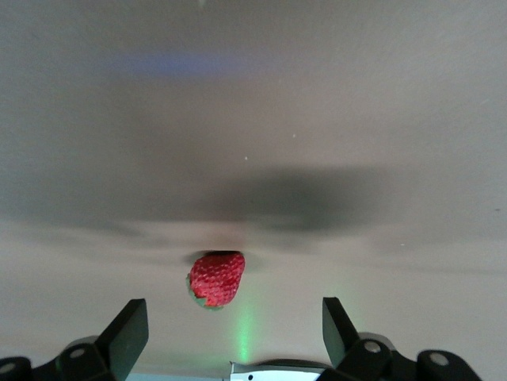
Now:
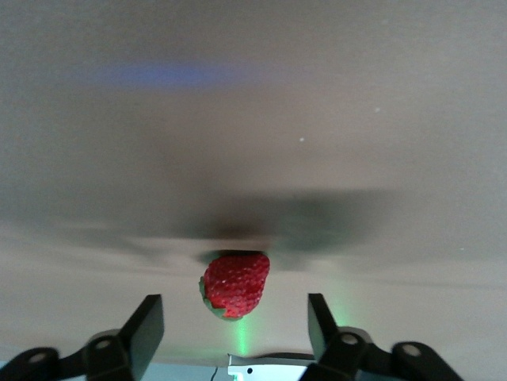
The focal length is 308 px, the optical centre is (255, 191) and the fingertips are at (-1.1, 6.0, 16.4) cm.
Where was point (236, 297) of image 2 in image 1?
[214, 288]
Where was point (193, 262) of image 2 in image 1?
[181, 262]
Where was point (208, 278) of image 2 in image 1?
[193, 273]
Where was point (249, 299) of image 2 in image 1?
[226, 290]
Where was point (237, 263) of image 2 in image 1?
[216, 260]
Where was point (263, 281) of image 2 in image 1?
[238, 275]
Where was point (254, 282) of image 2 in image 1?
[230, 276]
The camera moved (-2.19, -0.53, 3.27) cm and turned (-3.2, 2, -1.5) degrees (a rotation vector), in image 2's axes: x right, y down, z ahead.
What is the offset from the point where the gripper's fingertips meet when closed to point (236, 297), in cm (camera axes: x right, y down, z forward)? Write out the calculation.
Match in image 1: (214, 288)
Lens distortion: small
With the camera's turn undone = (214, 288) rotated by (3.2, -2, 1.5) degrees = (201, 269)
Shift in x = 201 - 236 = -35 px
Pixels from centre = 201 - 255 = -54 px
Depth = (focal length * move right - pixels from centre * move ahead) / shift = (308 * (-2.19) - (-54) * 3.27) / (-35) = (-674.52 - (-176.58)) / (-35) = -497.94 / (-35) = 14.2 cm
Right of the camera = (x - centre x) * depth / focal length = (236 - 255) * 14.2 / 308 = -0.9 cm
Down from the camera = (y - centre y) * depth / focal length = (297 - 191) * 14.2 / 308 = 4.9 cm
From the fingertips = (right, down, depth) - fingertips = (-0.9, 4.9, 14.2) - (-1.1, 6.0, 16.4) = (0.2, -1.1, -2.2) cm
Would closing now pinch that exact spot? maybe
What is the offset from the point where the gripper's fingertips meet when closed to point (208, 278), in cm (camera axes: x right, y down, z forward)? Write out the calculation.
Match in image 1: (193, 273)
Lens distortion: small
With the camera's turn undone = (193, 273) rotated by (3.2, -2, 1.5) degrees = (181, 254)
Shift in x = 181 - 208 = -27 px
Pixels from centre = 181 - 255 = -74 px
Depth = (focal length * move right - pixels from centre * move ahead) / shift = (308 * (-2.19) - (-74) * 3.27) / (-27) = (-674.52 - (-241.98)) / (-27) = -432.54 / (-27) = 16.0 cm
Right of the camera = (x - centre x) * depth / focal length = (208 - 255) * 16.0 / 308 = -2.4 cm
Down from the camera = (y - centre y) * depth / focal length = (278 - 191) * 16.0 / 308 = 4.5 cm
From the fingertips = (right, down, depth) - fingertips = (-2.4, 4.5, 16.0) - (-1.1, 6.0, 16.4) = (-1.3, -1.5, -0.4) cm
Would closing now pinch that exact spot? maybe
